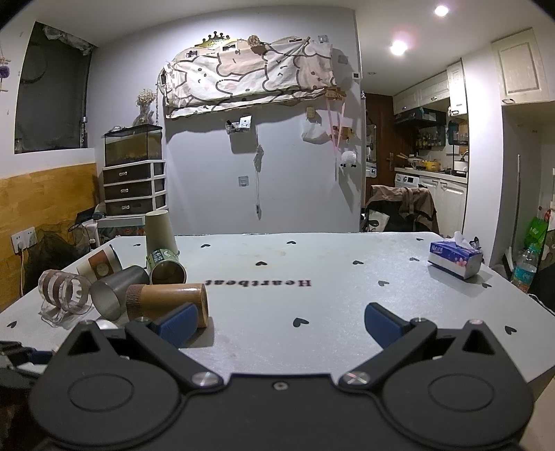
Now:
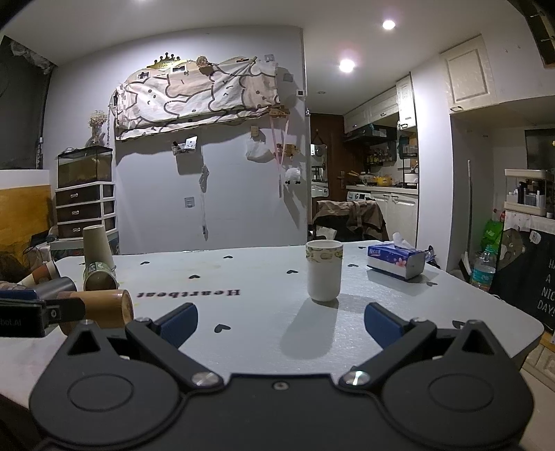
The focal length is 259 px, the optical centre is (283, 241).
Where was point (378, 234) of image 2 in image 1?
[429, 222]
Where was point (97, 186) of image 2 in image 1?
[148, 165]
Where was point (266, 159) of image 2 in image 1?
[322, 141]
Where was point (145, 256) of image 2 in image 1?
[204, 237]
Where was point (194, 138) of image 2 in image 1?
[249, 117]
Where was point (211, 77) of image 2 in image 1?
[263, 56]
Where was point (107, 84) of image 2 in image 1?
[152, 63]
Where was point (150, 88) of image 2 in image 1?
[200, 67]
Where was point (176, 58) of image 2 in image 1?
[225, 37]
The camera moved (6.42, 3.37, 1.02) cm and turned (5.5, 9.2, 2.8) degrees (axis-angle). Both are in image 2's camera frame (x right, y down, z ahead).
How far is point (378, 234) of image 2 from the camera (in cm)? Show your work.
In image 1: (429, 222)
Lens distortion: too large to triangulate
Depth by eye ≈ 150.0 cm
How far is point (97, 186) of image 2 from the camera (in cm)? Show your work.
In image 1: (148, 165)
Lens distortion: too large to triangulate
Depth by eye ≈ 107.3 cm
